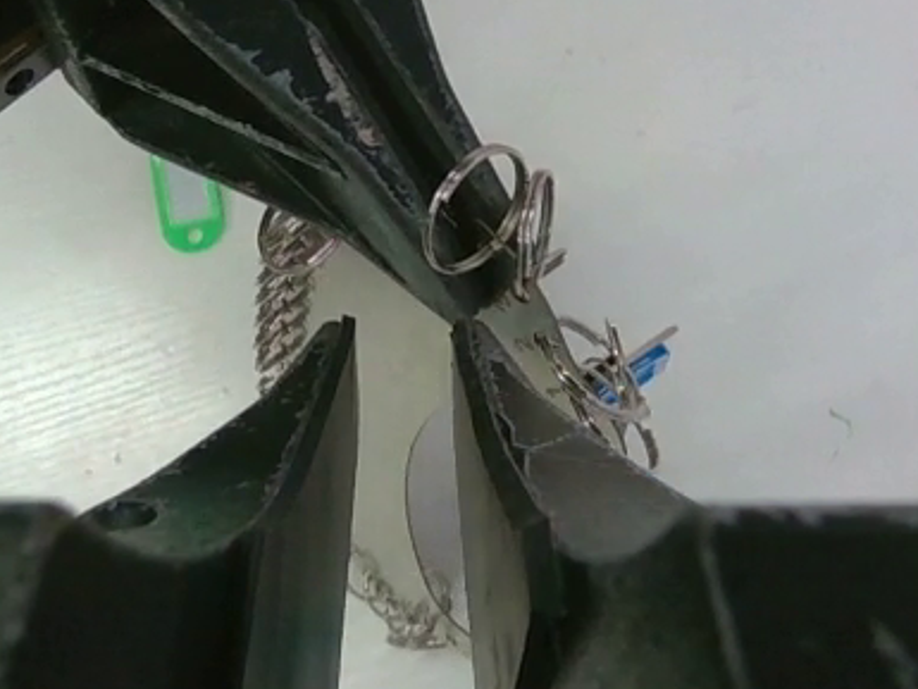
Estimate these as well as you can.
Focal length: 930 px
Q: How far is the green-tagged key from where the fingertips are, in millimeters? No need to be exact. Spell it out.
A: Two hundred millimetres
